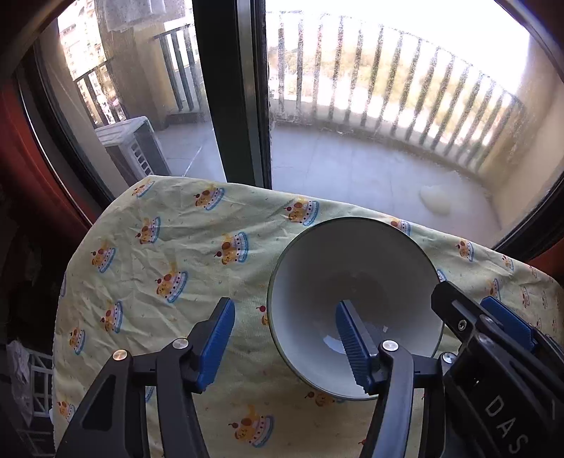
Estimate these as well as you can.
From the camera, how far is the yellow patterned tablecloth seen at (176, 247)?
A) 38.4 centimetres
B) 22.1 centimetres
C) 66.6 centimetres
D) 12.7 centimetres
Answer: B) 22.1 centimetres
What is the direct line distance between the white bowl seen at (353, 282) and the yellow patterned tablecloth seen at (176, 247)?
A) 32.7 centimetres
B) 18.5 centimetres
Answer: B) 18.5 centimetres
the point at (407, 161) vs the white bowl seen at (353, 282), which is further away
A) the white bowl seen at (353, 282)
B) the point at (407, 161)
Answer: B) the point at (407, 161)
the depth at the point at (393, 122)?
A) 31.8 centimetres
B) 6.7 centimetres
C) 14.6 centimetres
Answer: A) 31.8 centimetres
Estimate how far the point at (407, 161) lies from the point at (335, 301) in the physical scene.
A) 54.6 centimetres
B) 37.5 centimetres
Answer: B) 37.5 centimetres
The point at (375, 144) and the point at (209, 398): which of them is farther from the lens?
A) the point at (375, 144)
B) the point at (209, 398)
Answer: A) the point at (375, 144)
